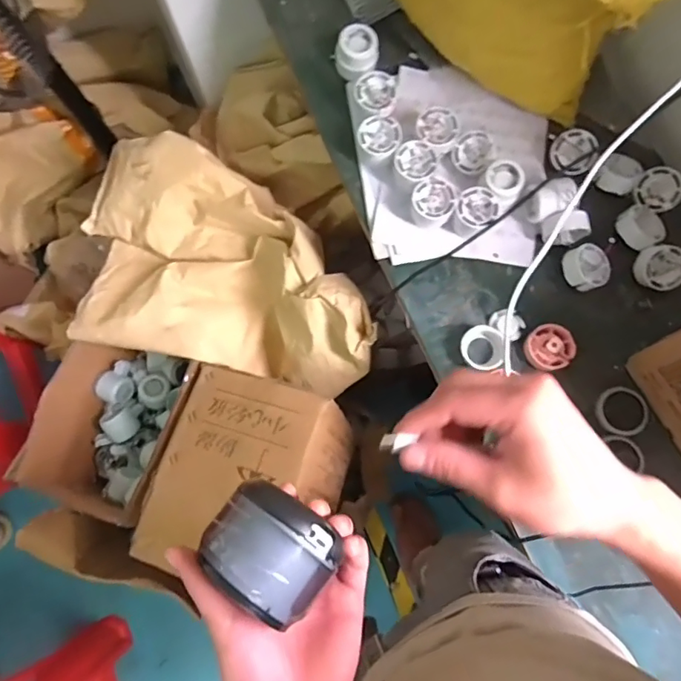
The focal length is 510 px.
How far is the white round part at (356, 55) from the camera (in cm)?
69.1
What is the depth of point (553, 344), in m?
0.624
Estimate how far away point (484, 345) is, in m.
0.633
